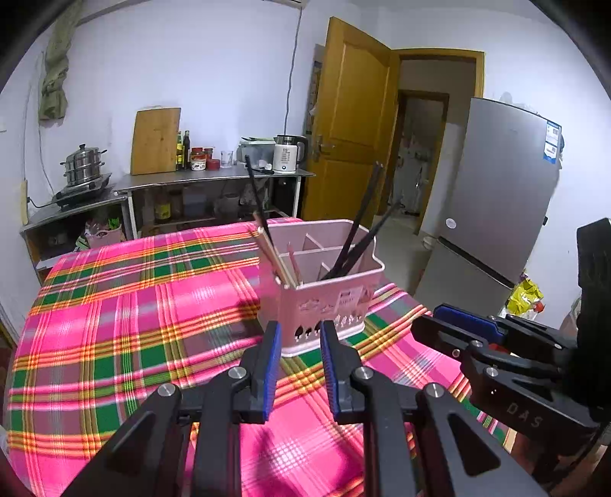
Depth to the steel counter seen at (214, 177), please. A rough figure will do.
Around 111 cm.
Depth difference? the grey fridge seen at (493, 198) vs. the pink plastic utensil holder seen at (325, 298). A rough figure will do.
It's 49 cm farther away.
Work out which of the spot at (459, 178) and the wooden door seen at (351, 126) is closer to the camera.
It looks like the spot at (459, 178) is nearer.
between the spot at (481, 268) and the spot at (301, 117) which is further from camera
The spot at (301, 117).
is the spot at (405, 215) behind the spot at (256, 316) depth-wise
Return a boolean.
True
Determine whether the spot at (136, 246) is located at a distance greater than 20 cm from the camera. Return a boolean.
True
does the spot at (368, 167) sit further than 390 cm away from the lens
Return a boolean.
False
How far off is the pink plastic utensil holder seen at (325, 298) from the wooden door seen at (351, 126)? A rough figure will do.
I'd say 168 cm.
